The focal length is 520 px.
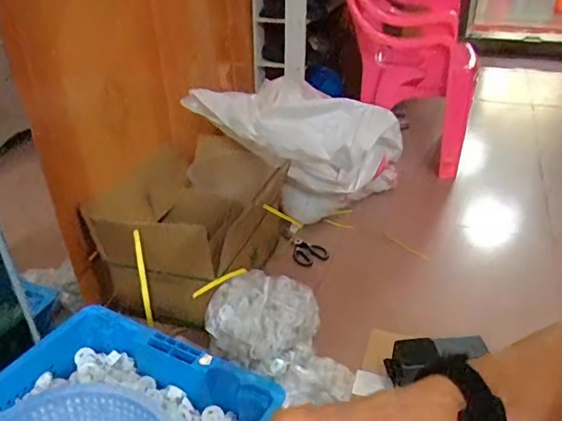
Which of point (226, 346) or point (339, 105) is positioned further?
point (339, 105)

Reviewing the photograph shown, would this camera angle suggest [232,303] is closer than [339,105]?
Yes

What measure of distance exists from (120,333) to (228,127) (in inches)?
23.11

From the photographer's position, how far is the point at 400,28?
135.0 centimetres

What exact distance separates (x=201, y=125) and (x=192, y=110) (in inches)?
1.80

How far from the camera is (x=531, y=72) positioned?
2383 mm

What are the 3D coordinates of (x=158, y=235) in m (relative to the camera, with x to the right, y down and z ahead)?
(-0.248, 0.050, 1.043)

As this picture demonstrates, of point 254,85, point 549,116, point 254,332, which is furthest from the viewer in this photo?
point 549,116

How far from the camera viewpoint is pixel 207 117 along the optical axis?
1249 millimetres

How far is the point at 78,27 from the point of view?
1.144 metres

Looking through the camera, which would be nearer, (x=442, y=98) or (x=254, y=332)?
(x=254, y=332)

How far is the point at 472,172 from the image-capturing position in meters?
2.523

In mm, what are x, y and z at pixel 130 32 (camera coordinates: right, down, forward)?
(-329, -390, 1126)

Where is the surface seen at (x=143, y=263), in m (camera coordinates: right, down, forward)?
(-0.291, 0.113, 1.091)

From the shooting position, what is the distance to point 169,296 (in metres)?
1.130

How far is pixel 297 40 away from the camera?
160.4 cm

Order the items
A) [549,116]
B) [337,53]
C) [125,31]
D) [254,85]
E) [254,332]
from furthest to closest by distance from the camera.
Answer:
1. [549,116]
2. [254,85]
3. [337,53]
4. [125,31]
5. [254,332]

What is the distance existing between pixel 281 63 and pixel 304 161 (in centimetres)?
56.2

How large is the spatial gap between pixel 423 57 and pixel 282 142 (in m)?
0.540

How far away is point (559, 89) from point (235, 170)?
66.30 inches

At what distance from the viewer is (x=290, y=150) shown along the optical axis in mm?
1215

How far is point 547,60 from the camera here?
7.318 ft

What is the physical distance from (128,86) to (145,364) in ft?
2.214
